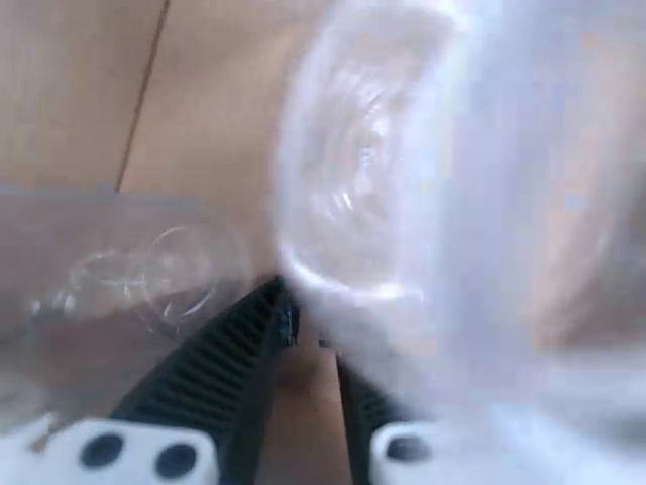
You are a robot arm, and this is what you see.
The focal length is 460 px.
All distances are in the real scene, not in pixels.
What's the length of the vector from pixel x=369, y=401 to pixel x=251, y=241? 2.7 inches.
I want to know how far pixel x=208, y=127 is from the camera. 5.7 inches.
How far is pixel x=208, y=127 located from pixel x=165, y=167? 0.8 inches.
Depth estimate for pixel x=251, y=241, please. 5.6 inches.
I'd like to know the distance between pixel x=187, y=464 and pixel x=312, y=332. 2.8 inches.
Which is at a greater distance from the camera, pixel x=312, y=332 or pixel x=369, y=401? Pixel x=312, y=332.
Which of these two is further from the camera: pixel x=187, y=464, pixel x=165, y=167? Pixel x=165, y=167.
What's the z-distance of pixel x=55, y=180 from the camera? 5.9 inches.
